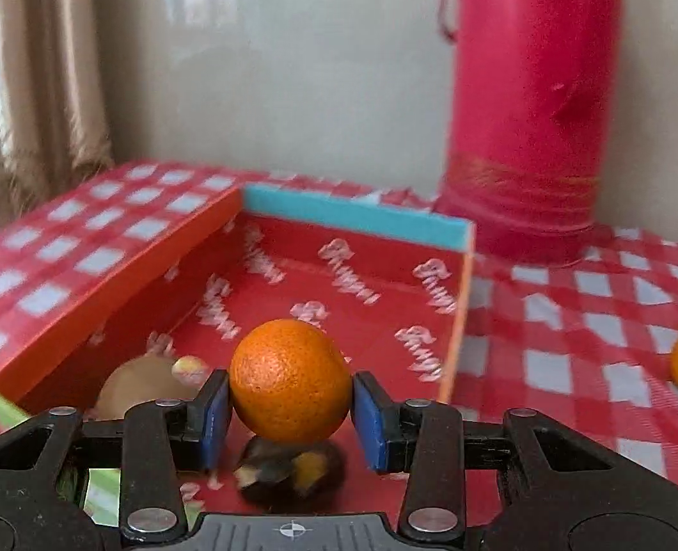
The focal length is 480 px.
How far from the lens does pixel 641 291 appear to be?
337 millimetres

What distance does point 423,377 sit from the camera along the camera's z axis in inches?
9.93

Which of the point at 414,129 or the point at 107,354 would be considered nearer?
the point at 107,354

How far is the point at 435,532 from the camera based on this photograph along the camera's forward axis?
60 millimetres

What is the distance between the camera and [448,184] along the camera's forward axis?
400mm

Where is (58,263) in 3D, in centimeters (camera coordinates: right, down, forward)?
(-22.4, -0.9, 33.6)

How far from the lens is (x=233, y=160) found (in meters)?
0.581

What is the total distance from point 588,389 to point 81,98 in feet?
2.050

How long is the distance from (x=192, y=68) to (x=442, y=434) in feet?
1.871

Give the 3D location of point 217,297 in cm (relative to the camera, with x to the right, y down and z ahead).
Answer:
(-8.0, 1.5, 30.7)

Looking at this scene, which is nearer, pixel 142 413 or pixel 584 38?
pixel 142 413

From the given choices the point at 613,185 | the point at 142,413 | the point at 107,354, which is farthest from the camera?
the point at 613,185

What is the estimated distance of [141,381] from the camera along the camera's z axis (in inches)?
7.10

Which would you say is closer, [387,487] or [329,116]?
[387,487]

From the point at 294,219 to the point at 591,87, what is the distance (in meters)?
0.242

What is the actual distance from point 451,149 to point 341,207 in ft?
0.424

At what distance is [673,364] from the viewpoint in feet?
0.793

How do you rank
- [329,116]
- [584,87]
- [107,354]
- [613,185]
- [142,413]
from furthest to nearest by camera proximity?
[329,116] → [613,185] → [584,87] → [107,354] → [142,413]

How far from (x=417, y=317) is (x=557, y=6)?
0.235 meters

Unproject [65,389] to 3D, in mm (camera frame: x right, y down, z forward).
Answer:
(-125, 54, 191)

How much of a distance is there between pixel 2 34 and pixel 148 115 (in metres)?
0.236

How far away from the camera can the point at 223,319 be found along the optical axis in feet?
0.944

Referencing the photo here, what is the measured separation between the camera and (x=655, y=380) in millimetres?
248
